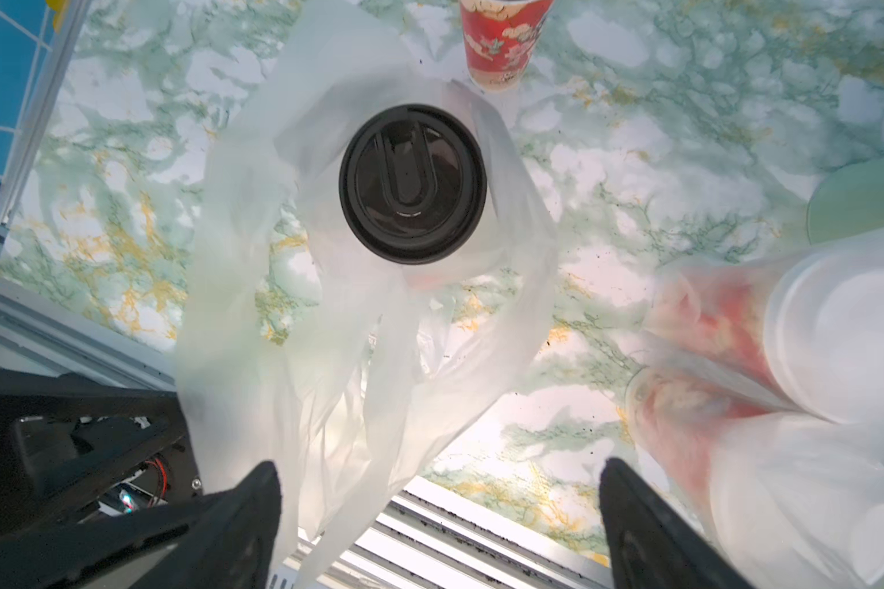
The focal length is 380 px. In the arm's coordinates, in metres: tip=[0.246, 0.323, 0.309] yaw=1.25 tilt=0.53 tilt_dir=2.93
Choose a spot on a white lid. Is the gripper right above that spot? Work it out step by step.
White lid: pixel (860, 324)
Spot straight below the gripper: (447, 336)
Gap right in the picture ≈ 0.209 m
Gap up in the picture ≈ 0.030 m
Picture right, in the arm's axes = (cos(yaw), sin(yaw)) = (cos(1.25), sin(1.25)) = (0.315, 0.949)
Picture up, in the arm's axes = (-sin(yaw), cos(yaw)) = (-0.949, 0.315)
Move = gap right * picture right + gap up * picture up = 0.209 * (0.315, 0.949) + 0.030 * (-0.949, 0.315) = (0.037, 0.208) m
New position = tip + move = (0.246, 0.323) + (0.037, 0.208) = (0.283, 0.531) m
Distance to move = sqrt(0.037^2 + 0.208^2) = 0.211 m
Lined up (within 0.02 m)? 0.211 >= 0.02, so no
